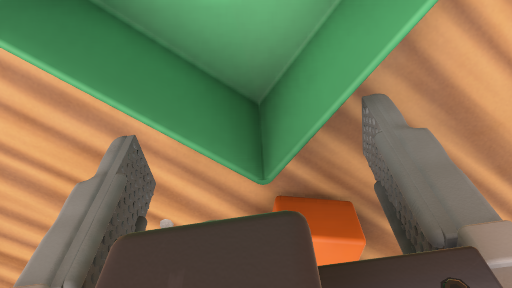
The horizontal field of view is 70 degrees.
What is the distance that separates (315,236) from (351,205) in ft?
0.127

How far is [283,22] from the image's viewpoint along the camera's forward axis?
165 millimetres

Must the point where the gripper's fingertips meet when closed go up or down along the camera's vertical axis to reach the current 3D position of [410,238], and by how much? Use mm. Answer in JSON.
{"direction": "down", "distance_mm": 29}

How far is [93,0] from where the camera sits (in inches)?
6.21

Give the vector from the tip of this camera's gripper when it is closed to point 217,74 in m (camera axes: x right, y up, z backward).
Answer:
(-0.017, 0.034, -0.020)

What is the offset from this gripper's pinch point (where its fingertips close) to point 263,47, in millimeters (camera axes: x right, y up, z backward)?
(5, 45, -13)

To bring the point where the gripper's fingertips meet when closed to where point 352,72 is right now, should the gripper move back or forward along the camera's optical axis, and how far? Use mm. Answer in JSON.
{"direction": "back", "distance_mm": 40}

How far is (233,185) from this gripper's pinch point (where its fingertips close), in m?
0.069

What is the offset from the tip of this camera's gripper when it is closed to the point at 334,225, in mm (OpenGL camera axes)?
(47, -47, -50)

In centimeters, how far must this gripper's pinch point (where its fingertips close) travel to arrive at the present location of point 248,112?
2.1

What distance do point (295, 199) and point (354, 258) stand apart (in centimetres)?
4.7

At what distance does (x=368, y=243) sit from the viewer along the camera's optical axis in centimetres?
25.3

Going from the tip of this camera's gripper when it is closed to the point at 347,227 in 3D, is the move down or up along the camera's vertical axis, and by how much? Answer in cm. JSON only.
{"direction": "down", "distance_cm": 4.8}

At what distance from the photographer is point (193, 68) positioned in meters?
0.171

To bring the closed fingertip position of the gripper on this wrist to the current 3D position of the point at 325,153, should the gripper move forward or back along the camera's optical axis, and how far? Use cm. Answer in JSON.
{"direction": "forward", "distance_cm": 5.1}

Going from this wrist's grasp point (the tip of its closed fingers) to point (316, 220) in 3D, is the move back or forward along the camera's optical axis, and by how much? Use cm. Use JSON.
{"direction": "forward", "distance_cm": 5.2}

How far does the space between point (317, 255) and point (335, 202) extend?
36 millimetres

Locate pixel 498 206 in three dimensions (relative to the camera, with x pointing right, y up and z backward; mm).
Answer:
(158, -41, -236)

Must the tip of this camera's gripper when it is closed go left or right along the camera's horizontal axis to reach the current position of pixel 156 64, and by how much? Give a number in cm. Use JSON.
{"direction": "left", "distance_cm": 4.0}

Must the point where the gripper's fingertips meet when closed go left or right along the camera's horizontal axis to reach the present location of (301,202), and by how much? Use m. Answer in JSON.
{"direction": "right", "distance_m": 0.030}
